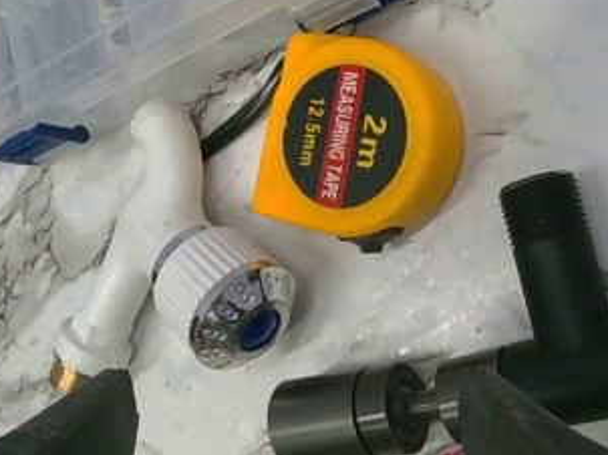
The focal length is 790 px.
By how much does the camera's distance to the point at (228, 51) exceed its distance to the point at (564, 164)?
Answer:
40 mm
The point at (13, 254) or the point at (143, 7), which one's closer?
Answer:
the point at (143, 7)
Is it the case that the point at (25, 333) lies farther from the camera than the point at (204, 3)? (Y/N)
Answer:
Y
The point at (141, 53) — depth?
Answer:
241 mm
